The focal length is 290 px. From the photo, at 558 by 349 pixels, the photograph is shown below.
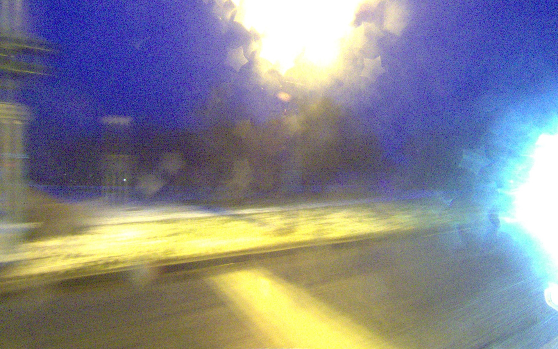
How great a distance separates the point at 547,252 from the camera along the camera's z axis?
20.1 ft

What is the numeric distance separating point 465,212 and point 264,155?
22.2 metres

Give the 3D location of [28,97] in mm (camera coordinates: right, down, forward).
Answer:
(-3770, -1134, 4278)

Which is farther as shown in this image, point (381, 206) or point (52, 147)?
point (381, 206)

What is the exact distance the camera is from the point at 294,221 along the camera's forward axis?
883 centimetres

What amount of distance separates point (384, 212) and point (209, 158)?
10.5 metres

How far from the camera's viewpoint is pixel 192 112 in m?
17.5

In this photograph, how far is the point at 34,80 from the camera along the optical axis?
13.9ft

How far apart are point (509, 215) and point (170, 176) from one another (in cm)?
6480

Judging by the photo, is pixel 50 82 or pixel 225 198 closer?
pixel 50 82

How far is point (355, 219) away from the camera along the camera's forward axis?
9.84 m

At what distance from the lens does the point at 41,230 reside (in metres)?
6.04

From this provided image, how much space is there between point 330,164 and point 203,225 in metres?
22.5

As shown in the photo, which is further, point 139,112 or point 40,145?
point 139,112

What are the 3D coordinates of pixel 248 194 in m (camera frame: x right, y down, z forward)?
(-2.66, 1.42, 23.62)

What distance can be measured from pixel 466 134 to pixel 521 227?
47.5m

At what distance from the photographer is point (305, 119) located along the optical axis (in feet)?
66.8

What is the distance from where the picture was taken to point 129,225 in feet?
26.4

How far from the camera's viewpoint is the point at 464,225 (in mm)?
9314

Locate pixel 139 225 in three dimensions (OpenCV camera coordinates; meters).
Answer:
(-4.07, 1.35, 8.21)

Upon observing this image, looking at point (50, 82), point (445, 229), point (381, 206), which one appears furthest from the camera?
point (381, 206)

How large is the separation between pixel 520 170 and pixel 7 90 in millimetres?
85608

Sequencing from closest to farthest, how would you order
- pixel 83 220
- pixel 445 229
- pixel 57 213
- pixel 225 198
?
pixel 57 213
pixel 83 220
pixel 445 229
pixel 225 198
